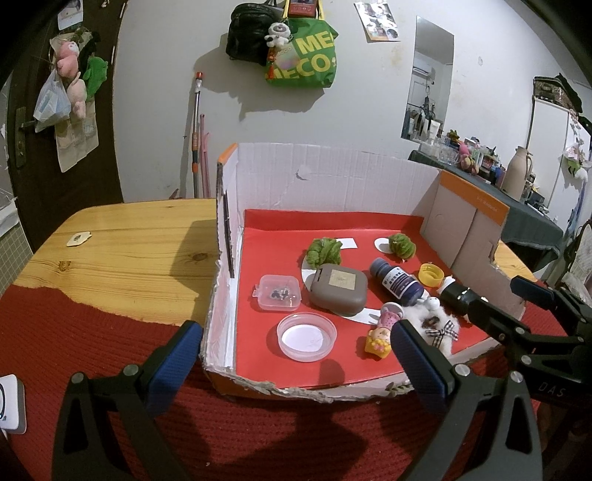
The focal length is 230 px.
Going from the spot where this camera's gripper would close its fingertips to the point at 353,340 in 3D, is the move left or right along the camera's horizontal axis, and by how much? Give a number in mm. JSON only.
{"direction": "right", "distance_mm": 44}

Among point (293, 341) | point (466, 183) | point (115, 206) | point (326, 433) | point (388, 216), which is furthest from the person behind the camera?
point (115, 206)

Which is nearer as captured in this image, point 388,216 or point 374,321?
point 374,321

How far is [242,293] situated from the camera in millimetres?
195

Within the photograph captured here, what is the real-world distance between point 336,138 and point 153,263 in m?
1.170

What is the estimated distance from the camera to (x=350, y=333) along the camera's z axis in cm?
16.7

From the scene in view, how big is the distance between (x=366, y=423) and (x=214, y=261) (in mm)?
210

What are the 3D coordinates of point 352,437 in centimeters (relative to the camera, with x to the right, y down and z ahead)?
(3.5, 11.3, 10.5)

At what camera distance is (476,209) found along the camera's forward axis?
8.07 inches

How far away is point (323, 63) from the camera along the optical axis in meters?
0.732

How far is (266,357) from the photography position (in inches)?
5.67

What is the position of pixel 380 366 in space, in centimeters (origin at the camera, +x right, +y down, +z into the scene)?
(6.0, 7.8, 14.1)

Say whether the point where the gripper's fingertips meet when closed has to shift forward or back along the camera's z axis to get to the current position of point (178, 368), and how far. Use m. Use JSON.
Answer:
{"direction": "back", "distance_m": 0.054}

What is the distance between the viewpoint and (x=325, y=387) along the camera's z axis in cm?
12.7

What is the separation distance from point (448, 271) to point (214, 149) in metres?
1.239

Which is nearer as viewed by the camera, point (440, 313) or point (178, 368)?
point (178, 368)

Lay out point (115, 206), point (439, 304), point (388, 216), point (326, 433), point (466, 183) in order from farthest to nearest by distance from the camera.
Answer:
point (115, 206) → point (388, 216) → point (466, 183) → point (439, 304) → point (326, 433)

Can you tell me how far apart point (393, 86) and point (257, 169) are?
1.215 meters

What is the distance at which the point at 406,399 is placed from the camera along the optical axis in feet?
0.412

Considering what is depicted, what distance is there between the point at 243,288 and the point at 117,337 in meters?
0.126

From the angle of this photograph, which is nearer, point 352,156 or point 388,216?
point 352,156

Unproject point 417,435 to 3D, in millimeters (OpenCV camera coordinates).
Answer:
(81, 121, 101)

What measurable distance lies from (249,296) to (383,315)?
0.114 meters

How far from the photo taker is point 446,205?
26.1 cm

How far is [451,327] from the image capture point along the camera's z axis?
150mm

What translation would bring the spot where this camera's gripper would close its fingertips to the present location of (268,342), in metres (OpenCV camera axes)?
(-0.020, 0.027, 0.024)

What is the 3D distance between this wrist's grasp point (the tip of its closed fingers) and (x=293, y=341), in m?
0.031
